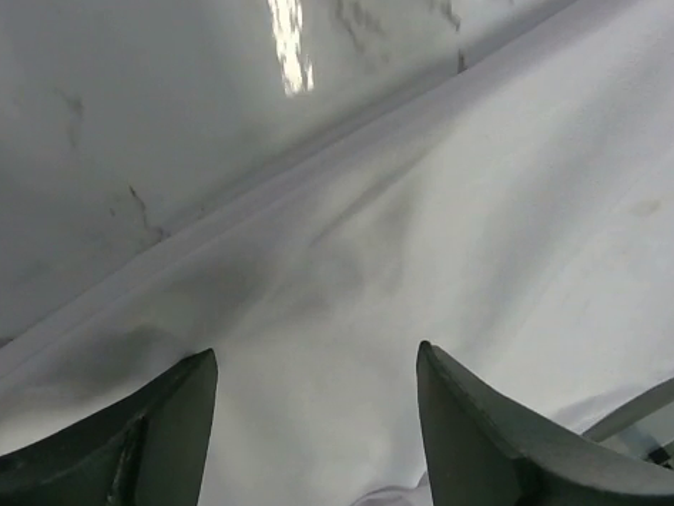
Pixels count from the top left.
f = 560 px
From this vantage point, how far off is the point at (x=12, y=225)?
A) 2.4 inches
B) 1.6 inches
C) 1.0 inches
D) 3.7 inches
D
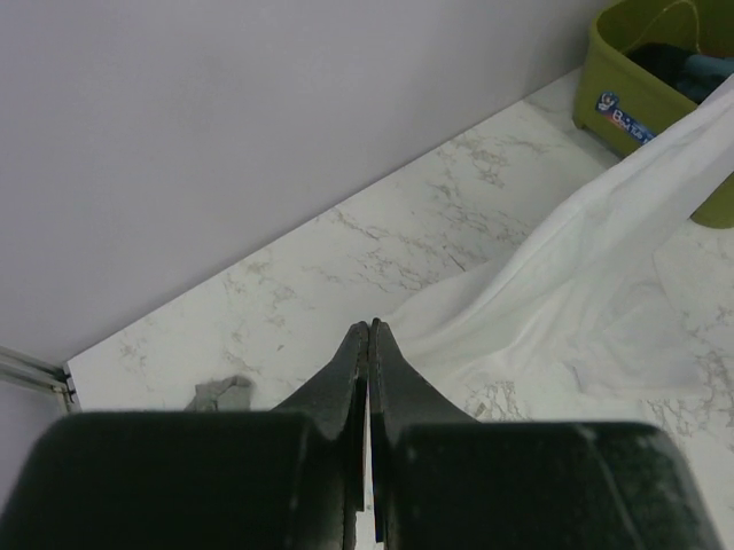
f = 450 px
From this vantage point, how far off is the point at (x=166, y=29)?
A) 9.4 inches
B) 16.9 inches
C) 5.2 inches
B
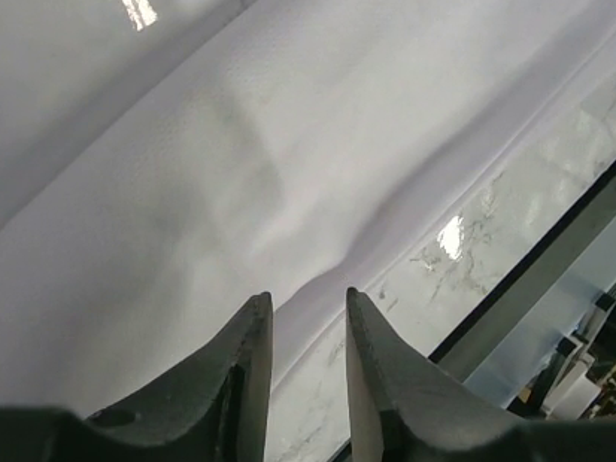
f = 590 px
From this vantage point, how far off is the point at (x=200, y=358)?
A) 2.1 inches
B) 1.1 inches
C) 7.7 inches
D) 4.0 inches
D
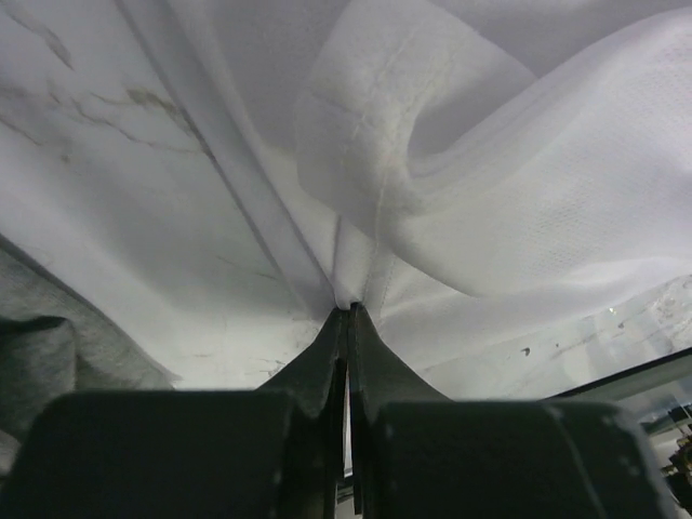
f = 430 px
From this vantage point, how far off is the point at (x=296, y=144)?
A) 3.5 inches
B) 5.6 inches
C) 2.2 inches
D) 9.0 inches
A
